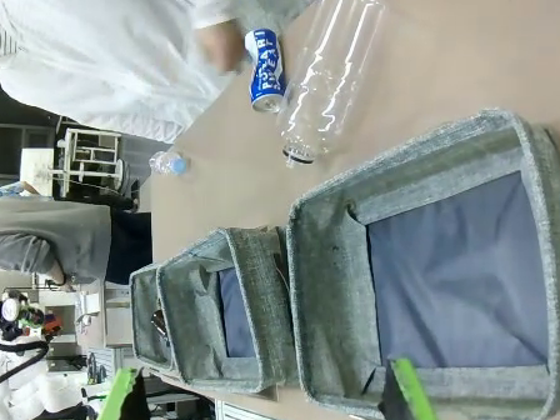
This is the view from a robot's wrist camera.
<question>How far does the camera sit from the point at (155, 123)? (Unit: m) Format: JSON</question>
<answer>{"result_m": 1.02}</answer>
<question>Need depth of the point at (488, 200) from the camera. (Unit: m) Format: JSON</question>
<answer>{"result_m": 0.37}</answer>
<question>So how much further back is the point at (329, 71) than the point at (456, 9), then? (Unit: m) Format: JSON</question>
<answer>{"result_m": 0.17}</answer>
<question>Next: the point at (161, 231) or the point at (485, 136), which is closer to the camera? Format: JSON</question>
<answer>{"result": "point at (485, 136)"}</answer>
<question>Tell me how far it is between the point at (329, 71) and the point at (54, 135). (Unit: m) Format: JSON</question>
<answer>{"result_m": 5.91}</answer>
